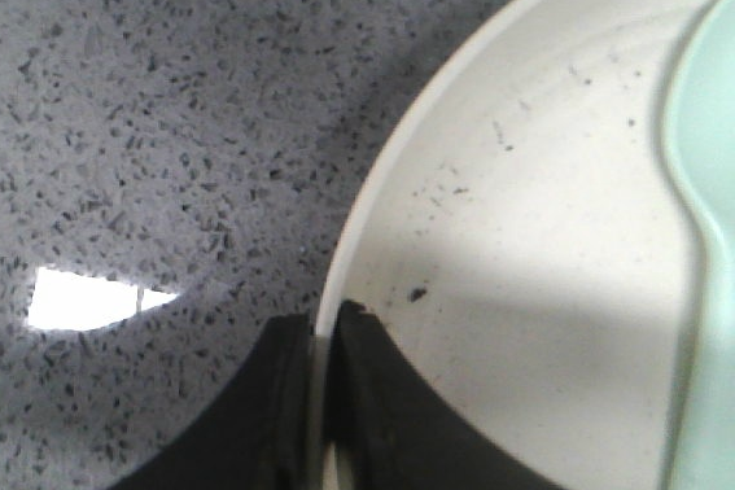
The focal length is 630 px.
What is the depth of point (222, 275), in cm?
13.9
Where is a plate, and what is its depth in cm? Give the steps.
Position in the image: (520, 244)
Opposite edges: (372, 170), (695, 235)
Size in the image = √((695 - 372)² + (235 - 170)²) = 329 px
Actual size ≈ 7.7 cm
Distance = focal length · actual size / size in the image = 630 · 7.7 / 329 = 14.7 cm
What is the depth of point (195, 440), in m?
0.076
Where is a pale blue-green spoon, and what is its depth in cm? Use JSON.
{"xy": [699, 117], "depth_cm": 14.1}
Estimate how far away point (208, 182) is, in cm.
13.8
